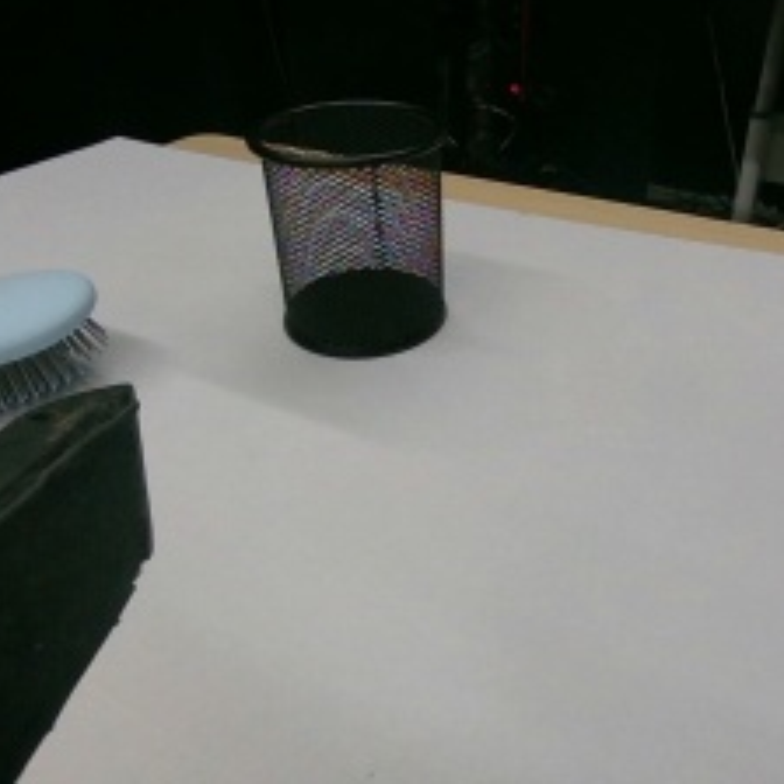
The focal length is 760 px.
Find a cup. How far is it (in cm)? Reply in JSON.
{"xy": [358, 229], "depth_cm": 32.5}
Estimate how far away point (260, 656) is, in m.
0.225
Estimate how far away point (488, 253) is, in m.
0.452
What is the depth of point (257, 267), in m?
0.447
